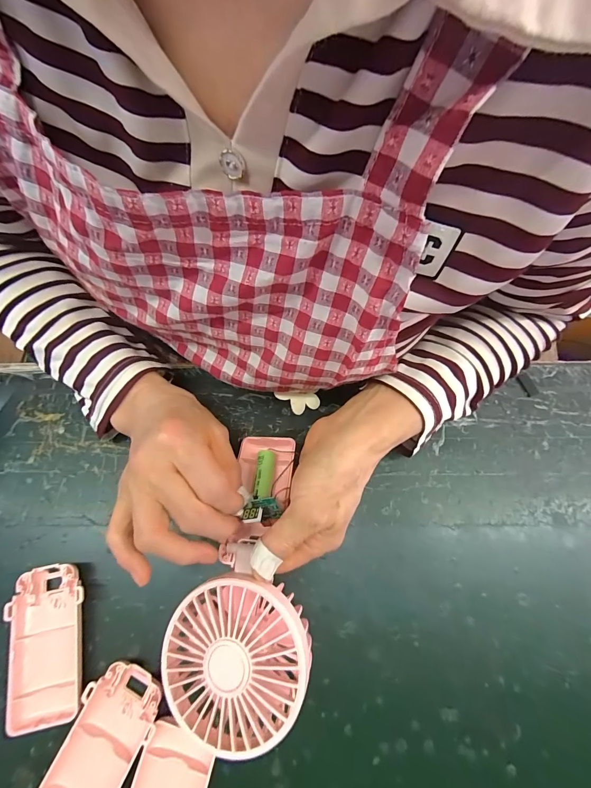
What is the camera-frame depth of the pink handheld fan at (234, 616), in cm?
22.3
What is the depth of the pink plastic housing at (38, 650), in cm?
23.8
